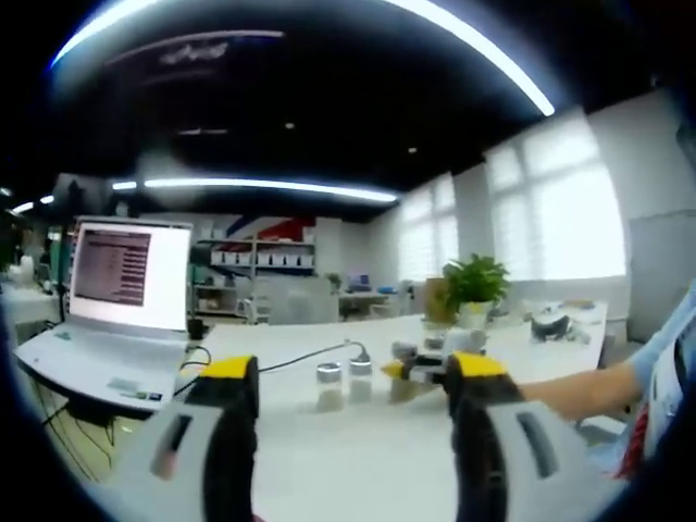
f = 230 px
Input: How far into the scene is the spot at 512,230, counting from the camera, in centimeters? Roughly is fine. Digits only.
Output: 223
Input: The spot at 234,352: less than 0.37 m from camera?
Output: Nope.
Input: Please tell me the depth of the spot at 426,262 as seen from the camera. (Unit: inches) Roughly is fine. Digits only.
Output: 149
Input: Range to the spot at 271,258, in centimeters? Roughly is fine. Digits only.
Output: 494
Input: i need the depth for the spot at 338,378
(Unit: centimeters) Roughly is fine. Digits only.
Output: 38
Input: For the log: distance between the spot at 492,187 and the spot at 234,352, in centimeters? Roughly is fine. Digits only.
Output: 314
